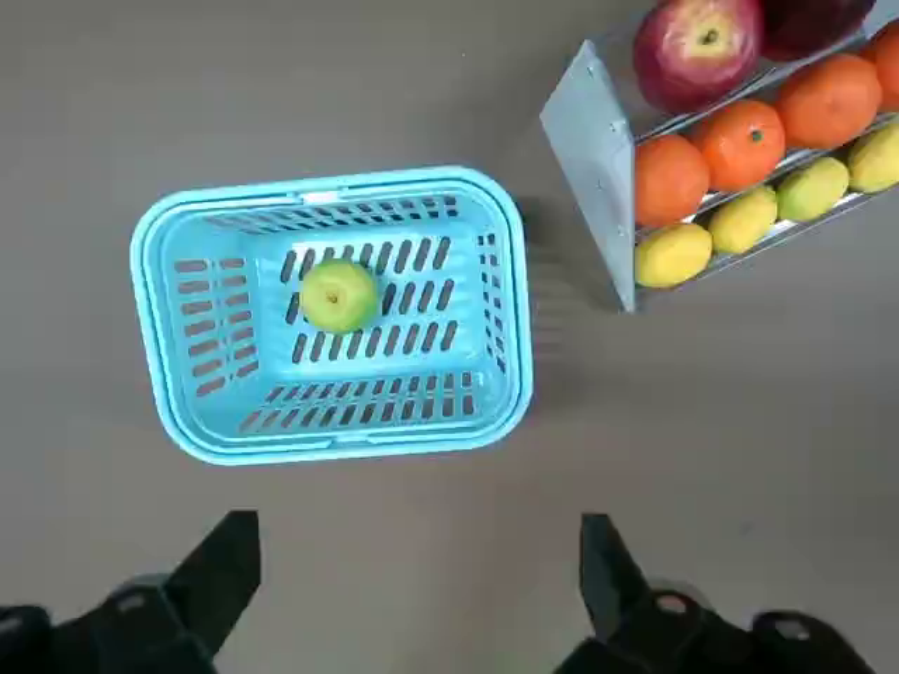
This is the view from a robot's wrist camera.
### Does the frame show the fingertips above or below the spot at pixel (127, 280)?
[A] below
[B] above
[A]

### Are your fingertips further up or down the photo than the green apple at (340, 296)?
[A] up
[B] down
[B]

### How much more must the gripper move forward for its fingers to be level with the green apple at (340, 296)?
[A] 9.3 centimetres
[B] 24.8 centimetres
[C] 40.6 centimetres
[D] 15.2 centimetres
[C]

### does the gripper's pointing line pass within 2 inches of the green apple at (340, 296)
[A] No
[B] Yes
[A]

